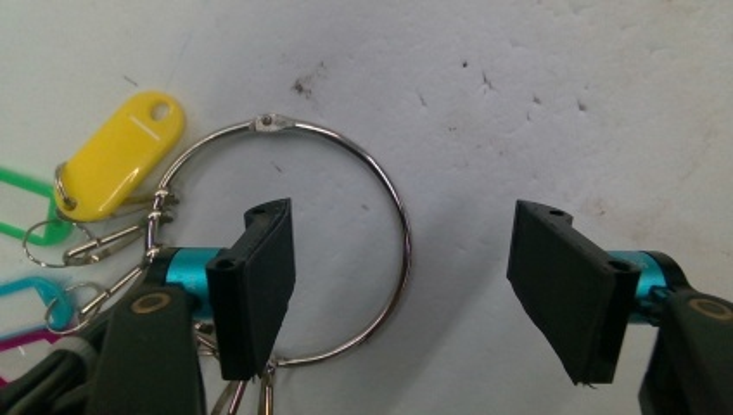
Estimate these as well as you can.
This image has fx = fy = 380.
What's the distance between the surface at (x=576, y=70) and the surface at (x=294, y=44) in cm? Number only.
8.8
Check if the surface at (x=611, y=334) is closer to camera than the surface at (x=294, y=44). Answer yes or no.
yes
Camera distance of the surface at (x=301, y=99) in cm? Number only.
12.1
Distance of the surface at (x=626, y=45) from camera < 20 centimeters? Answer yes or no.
yes
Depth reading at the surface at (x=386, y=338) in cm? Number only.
13.3
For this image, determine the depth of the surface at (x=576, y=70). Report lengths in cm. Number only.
11.5
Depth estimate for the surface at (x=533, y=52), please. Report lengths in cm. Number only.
11.5
